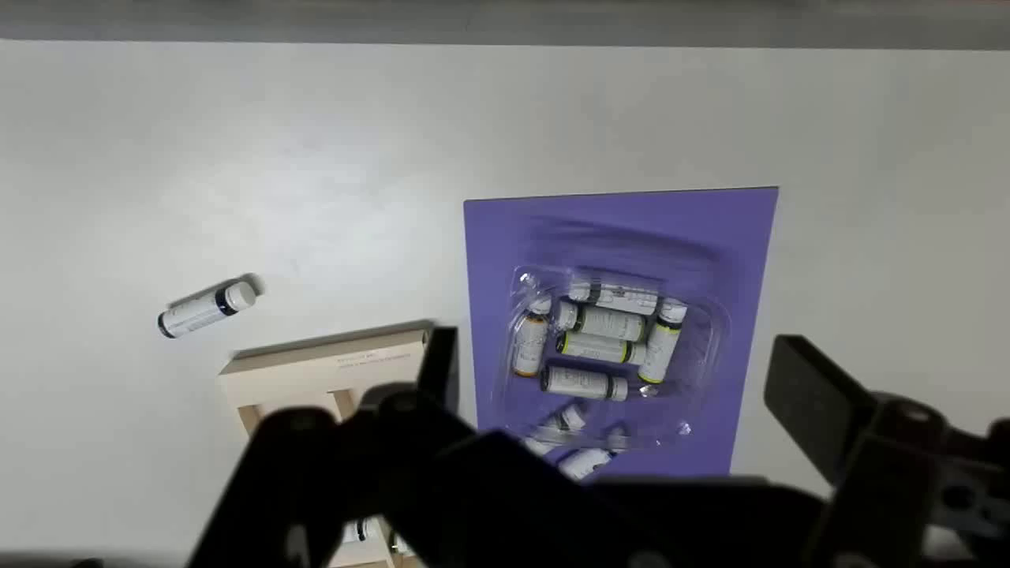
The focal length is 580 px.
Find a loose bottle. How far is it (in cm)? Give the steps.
Position in the image: (207, 308)
Opposite edges: (159, 328), (254, 290)
Size in the image = √((254 - 159)² + (328 - 290)²) = 102 px
True size ≈ 8.5 cm
Distance from the camera = focal length · true size / size in the image = 580 · 8.5 / 102 = 48.3 cm
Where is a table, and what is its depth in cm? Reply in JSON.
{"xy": [316, 157], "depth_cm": 44.6}
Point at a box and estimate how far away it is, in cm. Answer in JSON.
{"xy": [316, 375], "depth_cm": 50.1}
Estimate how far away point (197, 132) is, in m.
0.434
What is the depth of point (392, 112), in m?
0.435
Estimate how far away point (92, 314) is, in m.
0.492
